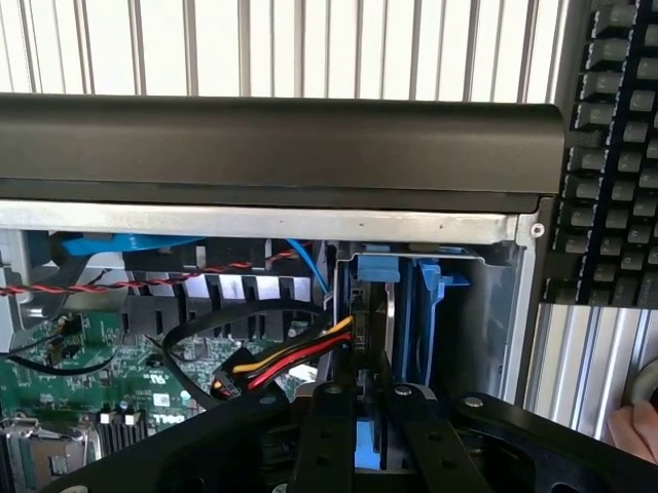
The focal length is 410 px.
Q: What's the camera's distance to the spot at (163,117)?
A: Approximately 0.138m.
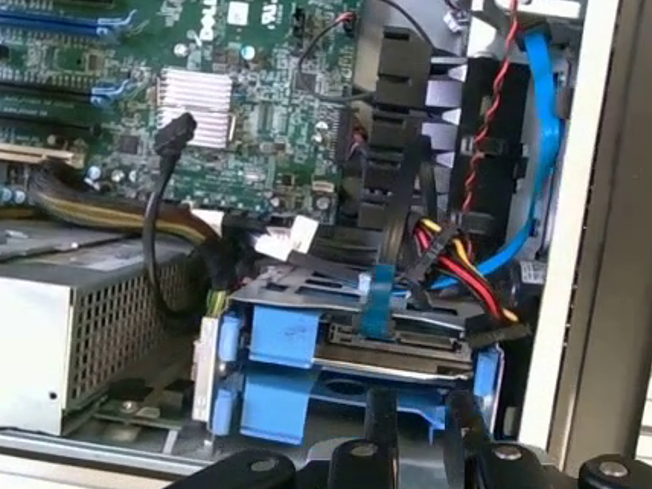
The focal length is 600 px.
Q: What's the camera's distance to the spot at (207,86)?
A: Approximately 0.374m.
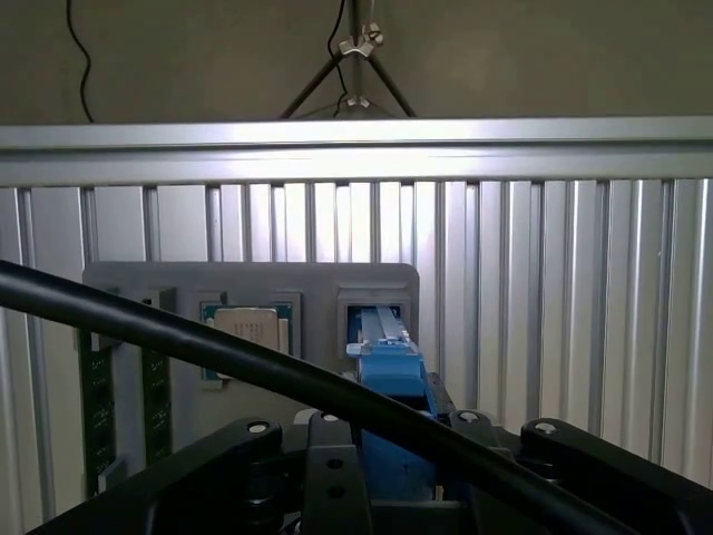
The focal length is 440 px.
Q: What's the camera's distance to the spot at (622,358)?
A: Approximately 0.278m.
